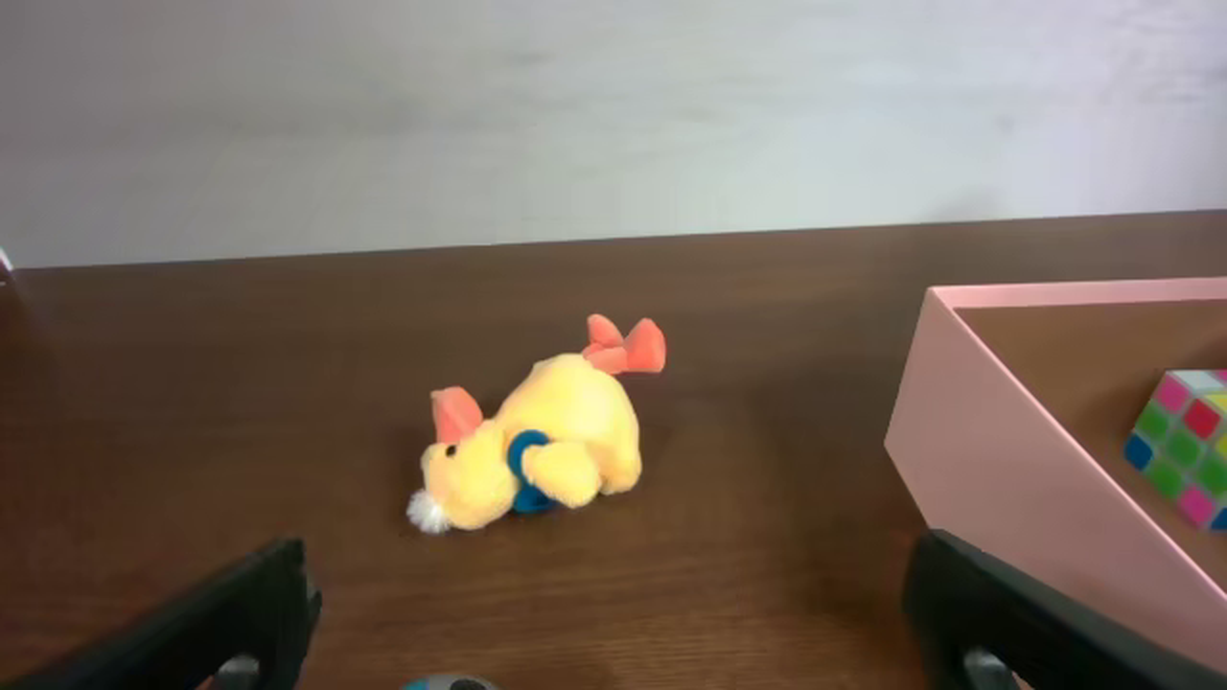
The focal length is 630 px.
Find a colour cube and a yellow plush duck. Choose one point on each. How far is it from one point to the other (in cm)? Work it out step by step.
Colour cube: pixel (1178, 439), depth ≈ 31.1 cm
Yellow plush duck: pixel (522, 460), depth ≈ 29.8 cm
Gap across the image ≈ 32.9 cm
Depth gap = 31.1 - 29.8 = 1.3 cm
Total distance = √(gap across the image² + depth gap²) = √(32.9² + 1.3²) = 32.9 cm
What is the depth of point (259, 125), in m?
0.558
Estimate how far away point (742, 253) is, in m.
0.586
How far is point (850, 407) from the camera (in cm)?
39.1
